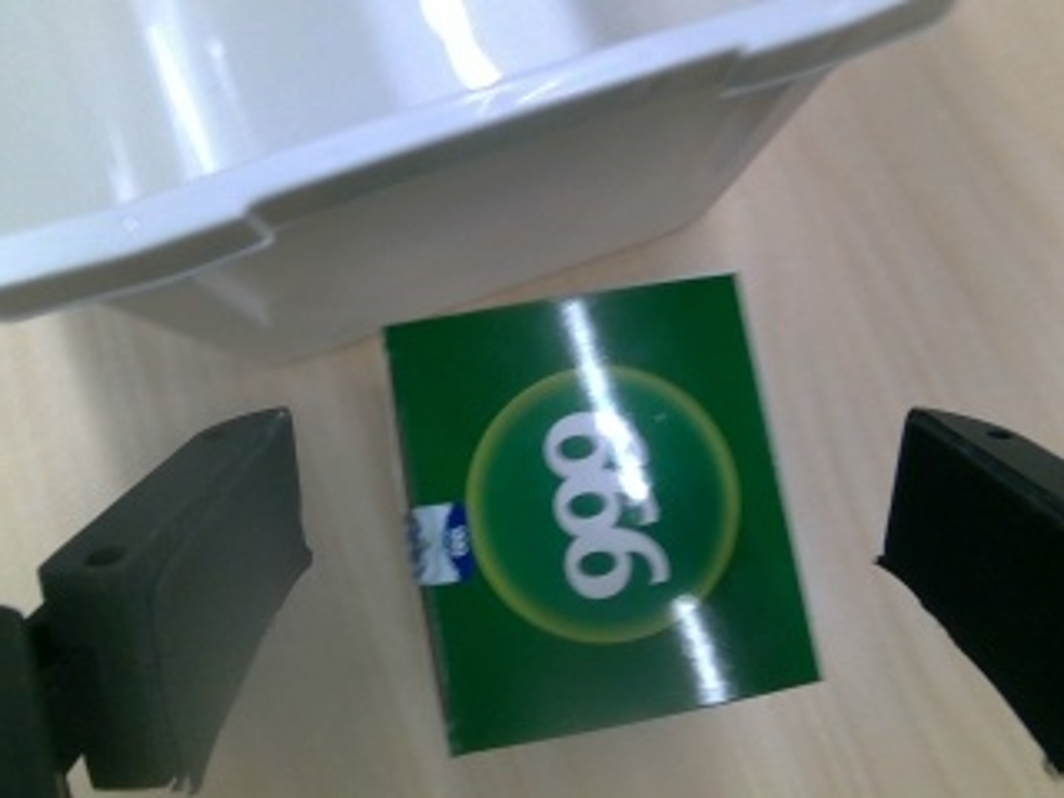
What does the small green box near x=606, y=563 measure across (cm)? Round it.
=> 7
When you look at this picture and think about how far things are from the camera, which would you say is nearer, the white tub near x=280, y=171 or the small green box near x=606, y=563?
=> white tub
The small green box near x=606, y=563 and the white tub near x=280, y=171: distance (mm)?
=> 92
